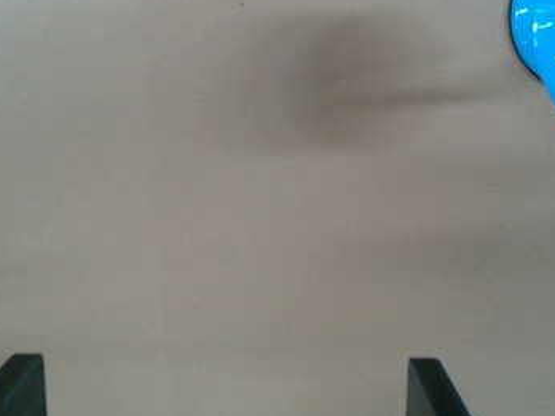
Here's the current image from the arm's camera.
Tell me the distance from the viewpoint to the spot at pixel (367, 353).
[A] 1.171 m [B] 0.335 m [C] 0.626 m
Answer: C
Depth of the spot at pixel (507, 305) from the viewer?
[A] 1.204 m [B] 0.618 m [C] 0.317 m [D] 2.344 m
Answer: B
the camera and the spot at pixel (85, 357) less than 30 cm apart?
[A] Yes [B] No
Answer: B
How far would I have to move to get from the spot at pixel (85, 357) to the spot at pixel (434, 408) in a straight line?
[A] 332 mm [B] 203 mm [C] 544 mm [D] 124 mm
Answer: C
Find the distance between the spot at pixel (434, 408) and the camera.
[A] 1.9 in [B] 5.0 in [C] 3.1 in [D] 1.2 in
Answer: B
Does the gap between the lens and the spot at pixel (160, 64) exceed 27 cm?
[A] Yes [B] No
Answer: A
